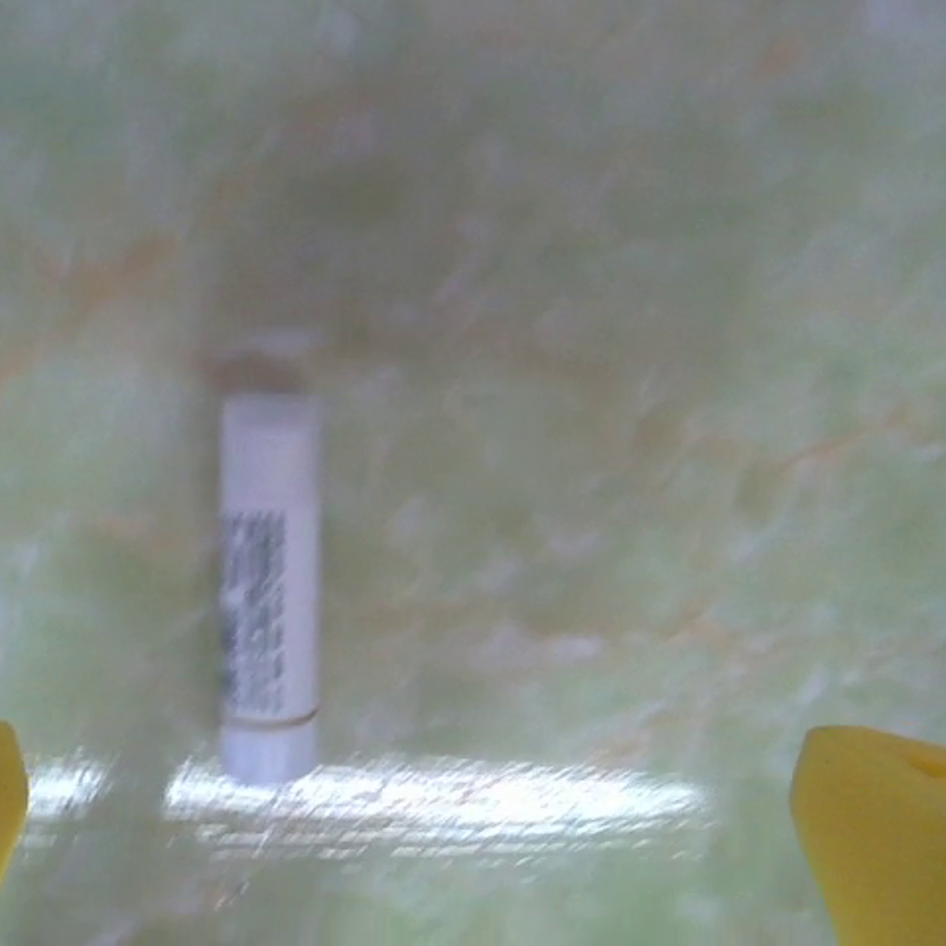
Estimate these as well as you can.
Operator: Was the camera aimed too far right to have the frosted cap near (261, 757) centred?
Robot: yes
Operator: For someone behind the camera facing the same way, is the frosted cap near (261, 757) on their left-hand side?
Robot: yes
